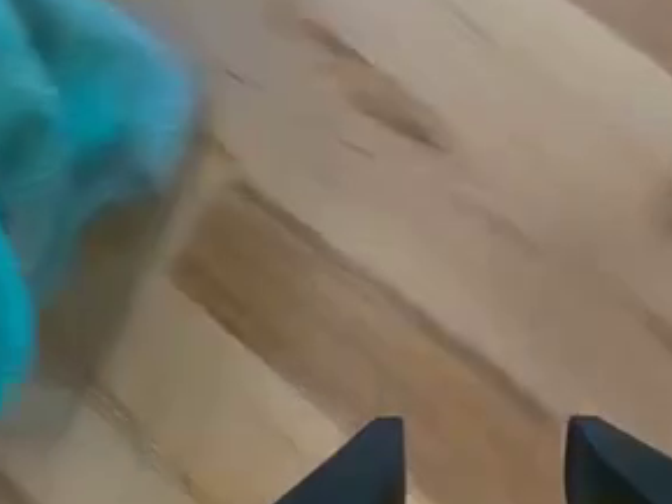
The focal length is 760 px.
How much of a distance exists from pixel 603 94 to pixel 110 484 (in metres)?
0.188

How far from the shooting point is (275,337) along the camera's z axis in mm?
225

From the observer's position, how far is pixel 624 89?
193 mm

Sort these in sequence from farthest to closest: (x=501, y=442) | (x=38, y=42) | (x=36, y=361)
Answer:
(x=36, y=361) → (x=501, y=442) → (x=38, y=42)

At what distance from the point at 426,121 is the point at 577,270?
0.190ft

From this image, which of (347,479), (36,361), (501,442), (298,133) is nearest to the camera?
(347,479)

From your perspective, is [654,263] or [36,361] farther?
[36,361]

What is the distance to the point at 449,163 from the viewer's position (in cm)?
20.8

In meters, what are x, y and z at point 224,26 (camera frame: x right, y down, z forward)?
(-0.031, -0.065, 0.231)

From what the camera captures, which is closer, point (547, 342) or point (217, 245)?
point (547, 342)

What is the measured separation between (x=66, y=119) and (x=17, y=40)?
0.059 feet

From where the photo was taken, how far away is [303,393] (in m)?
0.222

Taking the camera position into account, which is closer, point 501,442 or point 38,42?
point 38,42

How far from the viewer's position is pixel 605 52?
0.195 meters

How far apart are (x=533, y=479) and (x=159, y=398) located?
11.6 cm

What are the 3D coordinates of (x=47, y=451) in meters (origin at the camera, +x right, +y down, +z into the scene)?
(-0.092, 0.065, 0.250)

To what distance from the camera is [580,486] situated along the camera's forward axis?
92mm

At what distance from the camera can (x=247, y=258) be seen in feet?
0.747

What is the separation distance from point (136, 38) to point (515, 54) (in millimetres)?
100

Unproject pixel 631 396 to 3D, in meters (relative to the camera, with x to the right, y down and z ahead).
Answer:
(0.079, 0.038, 0.191)

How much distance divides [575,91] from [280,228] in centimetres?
9.1

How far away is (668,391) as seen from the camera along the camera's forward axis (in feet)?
0.617

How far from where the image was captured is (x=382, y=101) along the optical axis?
215 mm
